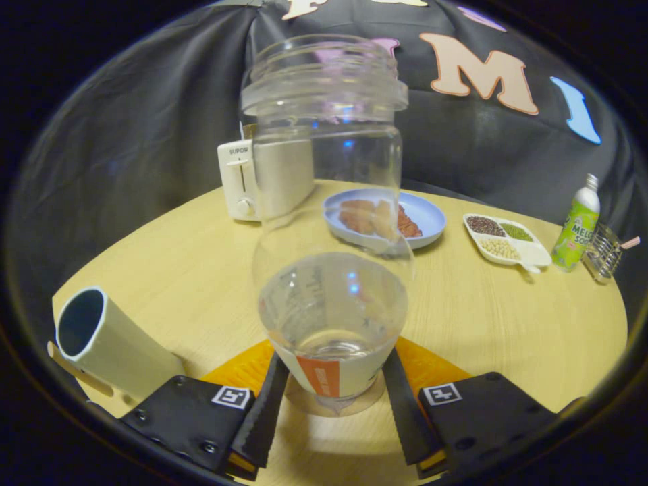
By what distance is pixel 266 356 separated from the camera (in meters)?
0.106

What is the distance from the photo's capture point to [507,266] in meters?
0.243

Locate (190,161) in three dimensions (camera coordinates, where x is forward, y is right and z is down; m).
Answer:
(0.707, -0.537, -0.374)

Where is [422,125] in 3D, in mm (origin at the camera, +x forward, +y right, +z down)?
(532, 290, -416)

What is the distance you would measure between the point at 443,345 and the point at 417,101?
709mm

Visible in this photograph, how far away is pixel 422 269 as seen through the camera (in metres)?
0.259

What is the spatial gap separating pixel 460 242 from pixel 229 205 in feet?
1.372

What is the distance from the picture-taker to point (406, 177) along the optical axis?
0.661 meters

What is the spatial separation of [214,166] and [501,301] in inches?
41.18

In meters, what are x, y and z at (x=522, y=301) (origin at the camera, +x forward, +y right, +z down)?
(0.181, 0.245, 0.080)

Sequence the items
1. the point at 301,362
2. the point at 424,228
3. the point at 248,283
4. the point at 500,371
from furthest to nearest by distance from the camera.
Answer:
the point at 424,228
the point at 248,283
the point at 500,371
the point at 301,362

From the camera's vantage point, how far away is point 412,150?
0.598 metres

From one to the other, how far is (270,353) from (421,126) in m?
0.719

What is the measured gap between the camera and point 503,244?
266 millimetres

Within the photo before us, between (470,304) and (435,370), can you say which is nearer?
(435,370)

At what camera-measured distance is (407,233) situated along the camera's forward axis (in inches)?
12.07

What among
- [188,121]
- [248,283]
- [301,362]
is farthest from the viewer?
[188,121]

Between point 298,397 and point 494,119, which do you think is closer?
point 298,397

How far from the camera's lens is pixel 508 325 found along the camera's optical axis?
6.20 inches

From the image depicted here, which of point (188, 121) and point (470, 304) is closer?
point (470, 304)

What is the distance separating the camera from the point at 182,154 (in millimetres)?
663

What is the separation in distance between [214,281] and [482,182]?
0.729 meters

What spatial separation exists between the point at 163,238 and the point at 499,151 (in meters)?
0.915
